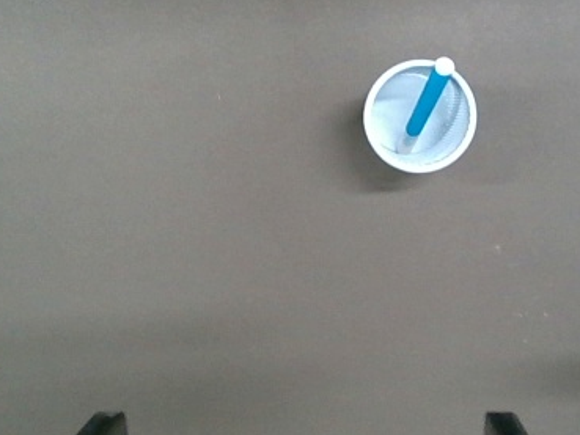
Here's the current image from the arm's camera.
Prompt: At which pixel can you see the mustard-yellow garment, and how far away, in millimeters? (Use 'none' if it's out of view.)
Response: none

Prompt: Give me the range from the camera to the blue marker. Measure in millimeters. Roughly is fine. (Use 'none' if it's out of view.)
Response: 492

